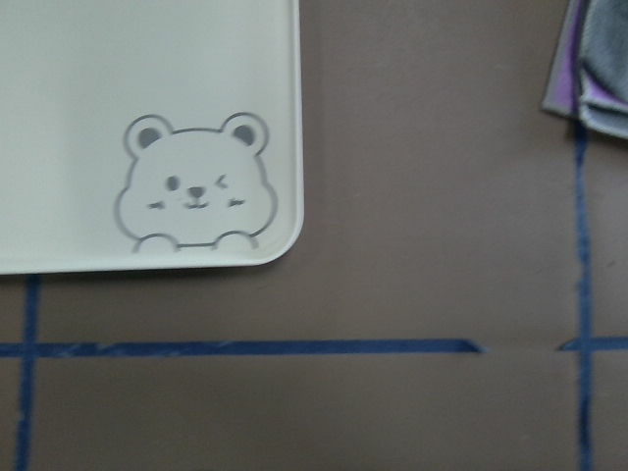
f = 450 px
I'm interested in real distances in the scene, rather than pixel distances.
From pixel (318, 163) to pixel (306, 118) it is 0.035 meters.
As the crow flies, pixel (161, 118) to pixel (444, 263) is 0.232 meters.
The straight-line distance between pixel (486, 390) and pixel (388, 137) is 0.196 meters.
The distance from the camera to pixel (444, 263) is 0.331 meters.
